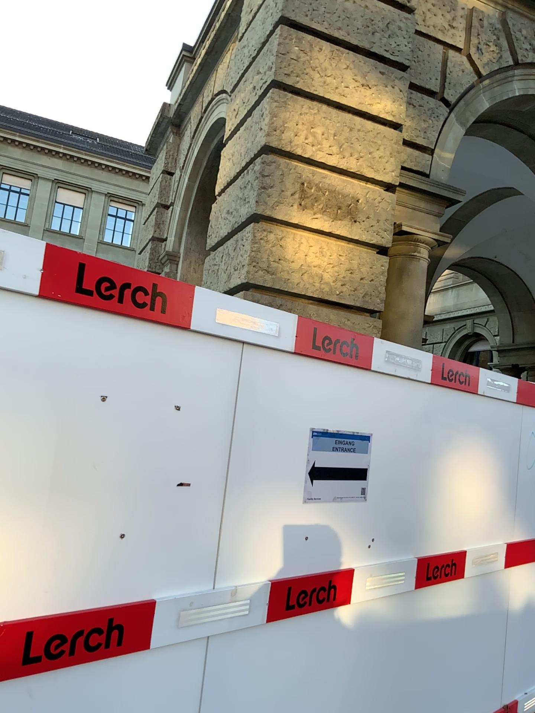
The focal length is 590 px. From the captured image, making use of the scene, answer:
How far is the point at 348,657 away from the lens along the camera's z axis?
2.56 metres

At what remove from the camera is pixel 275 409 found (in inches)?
88.1

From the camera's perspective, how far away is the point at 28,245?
1.54 m

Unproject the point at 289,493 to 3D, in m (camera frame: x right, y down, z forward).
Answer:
(0.09, 0.56, 2.30)

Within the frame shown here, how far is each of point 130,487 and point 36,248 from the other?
2.48 ft

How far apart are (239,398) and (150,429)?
14.8 inches

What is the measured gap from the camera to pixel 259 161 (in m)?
4.37

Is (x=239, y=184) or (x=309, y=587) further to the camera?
(x=239, y=184)

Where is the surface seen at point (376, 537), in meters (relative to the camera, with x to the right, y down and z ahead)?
(0.50, 0.86, 2.69)

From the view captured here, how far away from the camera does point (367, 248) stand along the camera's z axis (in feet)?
15.1

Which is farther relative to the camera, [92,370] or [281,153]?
[281,153]

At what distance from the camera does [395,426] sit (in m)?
2.79

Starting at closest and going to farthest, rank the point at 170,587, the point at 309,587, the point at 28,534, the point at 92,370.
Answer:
the point at 28,534, the point at 92,370, the point at 170,587, the point at 309,587

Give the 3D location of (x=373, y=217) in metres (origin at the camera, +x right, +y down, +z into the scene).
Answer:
(0.84, -1.03, 4.65)

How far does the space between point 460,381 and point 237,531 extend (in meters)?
1.65

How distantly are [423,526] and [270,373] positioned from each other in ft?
4.45

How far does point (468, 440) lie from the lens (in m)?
3.27

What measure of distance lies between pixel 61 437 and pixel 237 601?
36.1 inches

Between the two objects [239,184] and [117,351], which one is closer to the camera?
[117,351]

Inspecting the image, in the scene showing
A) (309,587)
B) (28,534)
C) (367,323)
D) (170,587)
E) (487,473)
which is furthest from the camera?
(367,323)

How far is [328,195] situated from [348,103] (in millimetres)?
772

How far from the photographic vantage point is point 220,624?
80.5 inches

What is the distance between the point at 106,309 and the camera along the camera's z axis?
5.67 feet
